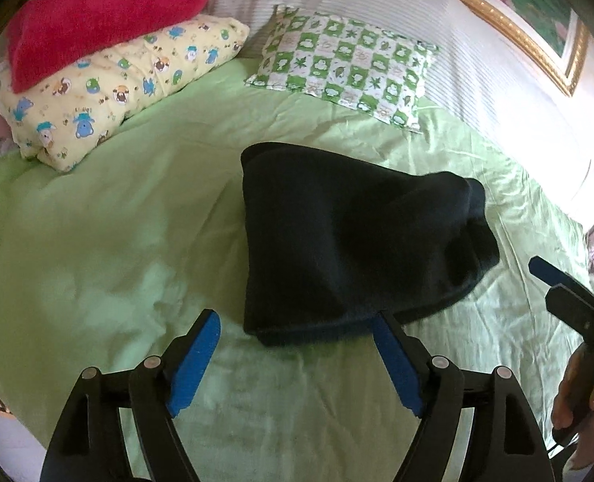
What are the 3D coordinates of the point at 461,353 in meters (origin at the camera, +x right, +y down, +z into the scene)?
(0.154, 0.105, 0.170)

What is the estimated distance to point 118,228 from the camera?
0.556 feet

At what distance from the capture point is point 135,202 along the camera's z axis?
0.190 meters

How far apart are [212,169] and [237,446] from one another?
245 mm

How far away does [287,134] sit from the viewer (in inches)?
12.03

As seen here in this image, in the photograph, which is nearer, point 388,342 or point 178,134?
point 388,342

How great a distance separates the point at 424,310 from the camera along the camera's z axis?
0.161m

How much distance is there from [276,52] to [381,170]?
358 millimetres

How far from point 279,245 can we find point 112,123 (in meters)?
0.304

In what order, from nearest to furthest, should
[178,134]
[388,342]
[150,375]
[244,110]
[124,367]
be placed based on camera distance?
1. [150,375]
2. [388,342]
3. [124,367]
4. [178,134]
5. [244,110]

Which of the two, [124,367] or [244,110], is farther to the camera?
[244,110]

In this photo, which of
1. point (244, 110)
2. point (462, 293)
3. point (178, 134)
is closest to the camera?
point (462, 293)

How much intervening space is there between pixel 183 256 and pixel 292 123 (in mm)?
255

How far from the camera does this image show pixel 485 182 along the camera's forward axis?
1.287 feet

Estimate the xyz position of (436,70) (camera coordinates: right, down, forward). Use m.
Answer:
(0.310, -0.381, 0.373)

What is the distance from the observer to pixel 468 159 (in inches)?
16.33

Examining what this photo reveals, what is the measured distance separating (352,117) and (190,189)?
307 mm

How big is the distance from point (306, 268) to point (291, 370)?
0.068 m

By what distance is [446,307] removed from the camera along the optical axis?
0.171 metres

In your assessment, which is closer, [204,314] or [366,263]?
[204,314]

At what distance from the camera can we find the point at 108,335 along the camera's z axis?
11.9cm

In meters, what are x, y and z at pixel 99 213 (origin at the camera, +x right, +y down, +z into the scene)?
(-0.187, -0.027, 0.172)

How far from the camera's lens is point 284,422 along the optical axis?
11.8cm
